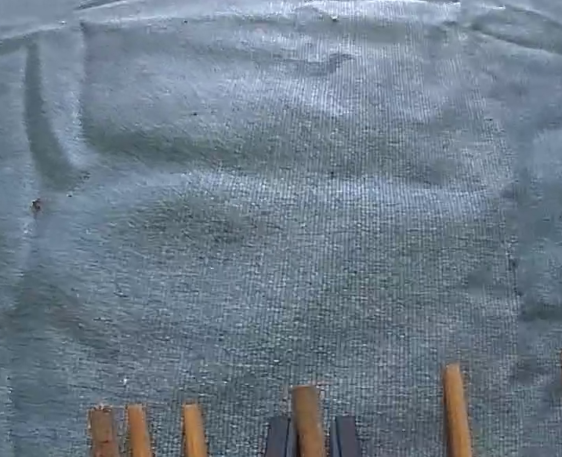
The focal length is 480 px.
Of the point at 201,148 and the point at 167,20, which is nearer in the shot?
the point at 201,148

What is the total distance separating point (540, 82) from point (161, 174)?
170 mm

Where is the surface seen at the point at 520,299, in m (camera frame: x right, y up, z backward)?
(0.076, -0.021, -0.139)

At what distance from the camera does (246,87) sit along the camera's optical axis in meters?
0.190

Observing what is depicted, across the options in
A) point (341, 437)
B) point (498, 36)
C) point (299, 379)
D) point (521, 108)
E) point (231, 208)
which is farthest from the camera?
point (498, 36)

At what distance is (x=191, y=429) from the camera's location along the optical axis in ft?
0.396

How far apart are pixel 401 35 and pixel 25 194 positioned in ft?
0.573

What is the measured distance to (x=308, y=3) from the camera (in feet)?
0.730

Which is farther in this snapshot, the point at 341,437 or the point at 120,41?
the point at 120,41

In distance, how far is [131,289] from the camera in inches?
5.71

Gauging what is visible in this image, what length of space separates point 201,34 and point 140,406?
165mm

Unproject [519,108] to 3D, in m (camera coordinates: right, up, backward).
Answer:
(0.100, 0.055, -0.184)

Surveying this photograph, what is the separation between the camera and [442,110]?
0.598 feet

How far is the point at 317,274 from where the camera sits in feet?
0.478

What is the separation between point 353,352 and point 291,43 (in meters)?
0.140

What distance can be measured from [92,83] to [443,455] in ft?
0.653

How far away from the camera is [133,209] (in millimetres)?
160

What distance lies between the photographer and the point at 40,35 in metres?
0.224

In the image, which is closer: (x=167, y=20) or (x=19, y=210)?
(x=19, y=210)

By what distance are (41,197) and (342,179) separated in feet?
0.364

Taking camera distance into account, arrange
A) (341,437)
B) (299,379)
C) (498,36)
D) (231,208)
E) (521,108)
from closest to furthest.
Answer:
(341,437)
(299,379)
(231,208)
(521,108)
(498,36)

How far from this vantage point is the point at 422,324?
13.6cm

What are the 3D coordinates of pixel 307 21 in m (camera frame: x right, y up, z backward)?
(0.011, 0.099, -0.214)
